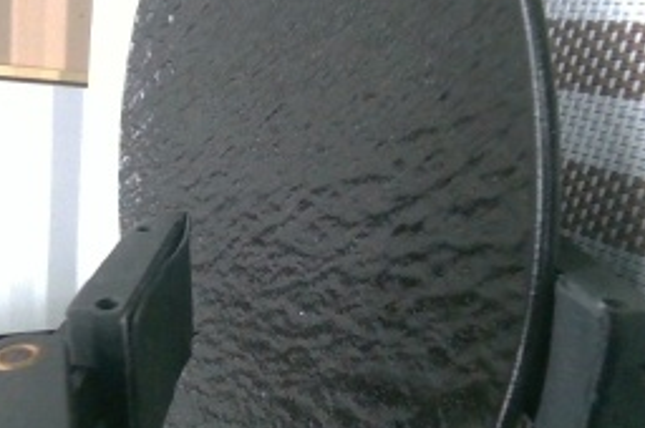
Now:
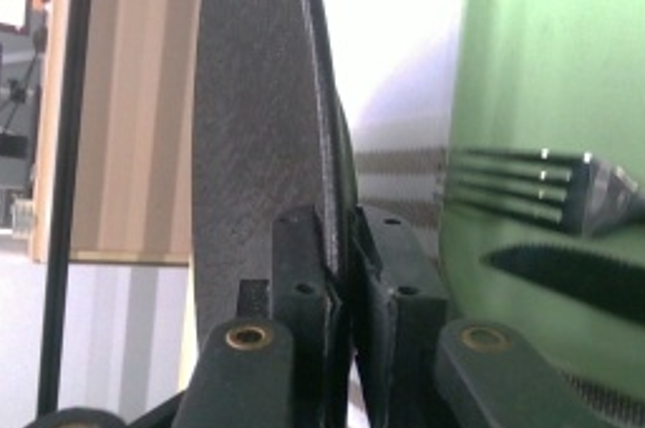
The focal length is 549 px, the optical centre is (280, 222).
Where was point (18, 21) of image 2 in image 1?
out of view
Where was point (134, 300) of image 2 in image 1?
[58, 125]
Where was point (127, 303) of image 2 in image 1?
[50, 127]
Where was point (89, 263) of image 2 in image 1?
[1, 79]
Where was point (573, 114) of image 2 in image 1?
out of view
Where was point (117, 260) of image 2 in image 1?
[35, 78]
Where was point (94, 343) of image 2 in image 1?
[15, 170]
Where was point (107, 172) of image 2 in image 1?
out of view
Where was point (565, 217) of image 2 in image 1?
out of view
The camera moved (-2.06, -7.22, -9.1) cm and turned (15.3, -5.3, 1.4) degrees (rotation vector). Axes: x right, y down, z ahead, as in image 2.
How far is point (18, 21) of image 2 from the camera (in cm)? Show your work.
Match in image 1: out of view, so can't triangulate
Depth ≈ 164.7 cm
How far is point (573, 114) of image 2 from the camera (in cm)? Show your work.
Match in image 1: out of view, so can't triangulate
Depth ≈ 16.8 cm
